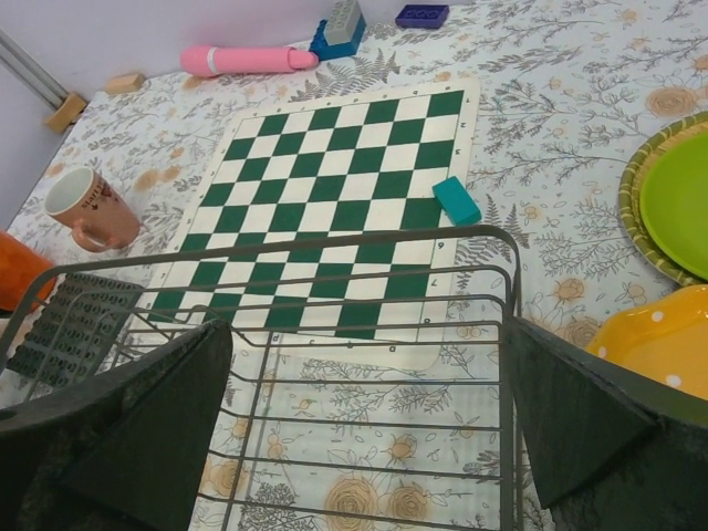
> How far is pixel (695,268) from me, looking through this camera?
12.0 in or so.
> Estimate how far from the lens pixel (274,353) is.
Around 16.8 in.
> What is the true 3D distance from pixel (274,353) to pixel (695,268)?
The distance is about 12.9 in.
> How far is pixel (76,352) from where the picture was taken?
That's 20.0 in.
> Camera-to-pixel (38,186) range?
Estimated at 29.9 in.
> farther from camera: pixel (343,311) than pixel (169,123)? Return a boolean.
False
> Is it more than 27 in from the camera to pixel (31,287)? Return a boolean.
False
